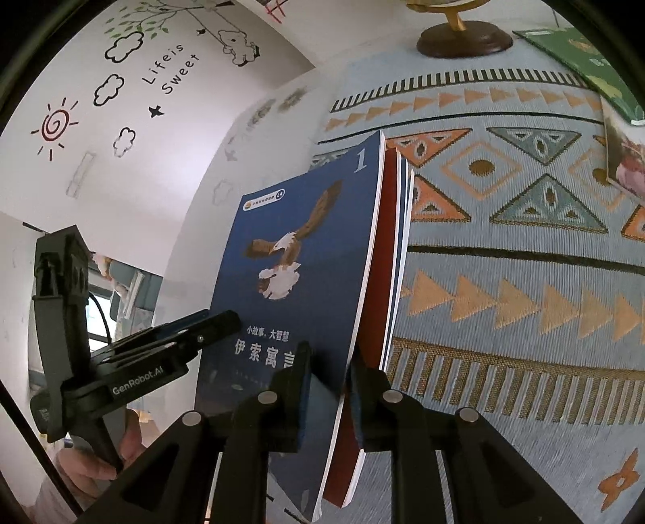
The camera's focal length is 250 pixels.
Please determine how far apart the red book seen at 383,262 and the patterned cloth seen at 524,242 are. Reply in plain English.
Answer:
Roughly 8.8 centimetres.
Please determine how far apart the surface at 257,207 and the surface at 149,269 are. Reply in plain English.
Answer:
Roughly 132.6 centimetres.
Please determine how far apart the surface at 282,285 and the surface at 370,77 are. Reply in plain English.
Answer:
Roughly 29.7 centimetres.
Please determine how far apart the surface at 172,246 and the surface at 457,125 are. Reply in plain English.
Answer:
Roughly 145.2 centimetres.
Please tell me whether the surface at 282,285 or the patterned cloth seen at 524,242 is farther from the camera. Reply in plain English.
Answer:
The surface at 282,285.
